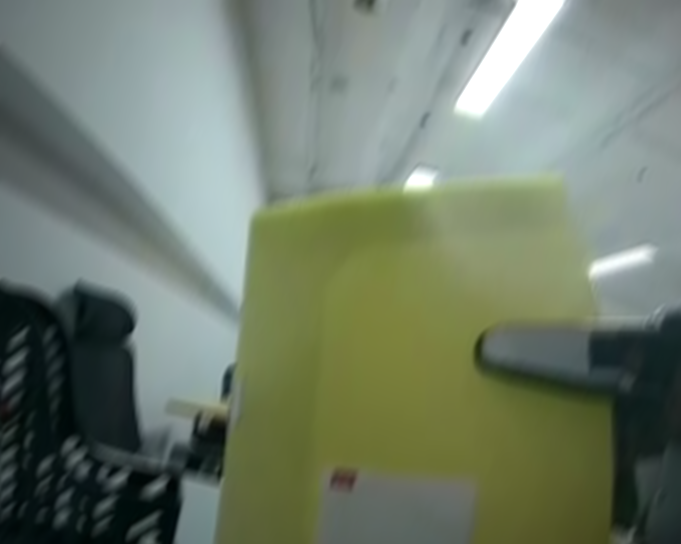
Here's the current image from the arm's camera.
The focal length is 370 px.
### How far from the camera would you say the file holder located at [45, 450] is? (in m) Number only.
0.23

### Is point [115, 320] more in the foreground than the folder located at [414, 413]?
No.

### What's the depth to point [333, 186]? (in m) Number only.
4.68

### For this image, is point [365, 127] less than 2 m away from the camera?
No.

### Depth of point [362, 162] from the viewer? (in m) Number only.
4.21

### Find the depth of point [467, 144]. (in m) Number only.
3.84

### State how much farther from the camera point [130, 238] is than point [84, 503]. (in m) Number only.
1.08

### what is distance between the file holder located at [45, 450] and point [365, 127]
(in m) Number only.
3.82

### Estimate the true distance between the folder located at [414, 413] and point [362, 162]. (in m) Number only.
4.20

